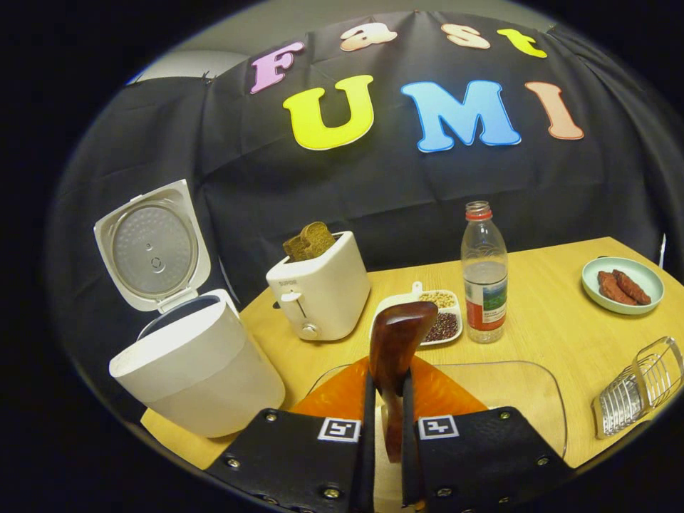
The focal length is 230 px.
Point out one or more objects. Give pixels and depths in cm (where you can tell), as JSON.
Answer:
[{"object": "clear tray", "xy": [513, 392]}, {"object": "wire chopstick holder", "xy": [638, 388]}, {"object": "bench", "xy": [556, 321], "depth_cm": 23.6}, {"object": "wooden spoon", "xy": [395, 342], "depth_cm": 9.0}, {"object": "water bottle", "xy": [484, 278]}]

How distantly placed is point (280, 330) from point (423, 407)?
0.49m

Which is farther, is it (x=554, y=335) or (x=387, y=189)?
(x=387, y=189)

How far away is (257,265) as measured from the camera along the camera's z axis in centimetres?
95.8

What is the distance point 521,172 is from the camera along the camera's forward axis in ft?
1.81

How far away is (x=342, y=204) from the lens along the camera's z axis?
785 millimetres

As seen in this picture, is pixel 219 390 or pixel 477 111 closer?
pixel 219 390

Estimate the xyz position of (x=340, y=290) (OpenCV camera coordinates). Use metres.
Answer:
(-0.003, 0.069, 0.410)

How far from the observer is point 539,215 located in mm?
570

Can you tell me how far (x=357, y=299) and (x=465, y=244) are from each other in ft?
0.89

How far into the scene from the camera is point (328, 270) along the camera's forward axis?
38.4cm

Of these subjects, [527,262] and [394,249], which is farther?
[394,249]

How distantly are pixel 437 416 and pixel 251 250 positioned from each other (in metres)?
0.98

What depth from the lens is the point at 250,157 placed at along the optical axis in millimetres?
809

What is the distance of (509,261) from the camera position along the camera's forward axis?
0.48m

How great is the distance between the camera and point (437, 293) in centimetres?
45.4

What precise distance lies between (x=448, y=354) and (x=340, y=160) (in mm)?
721

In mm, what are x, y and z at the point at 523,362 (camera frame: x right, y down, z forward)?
(239, 168, 208)
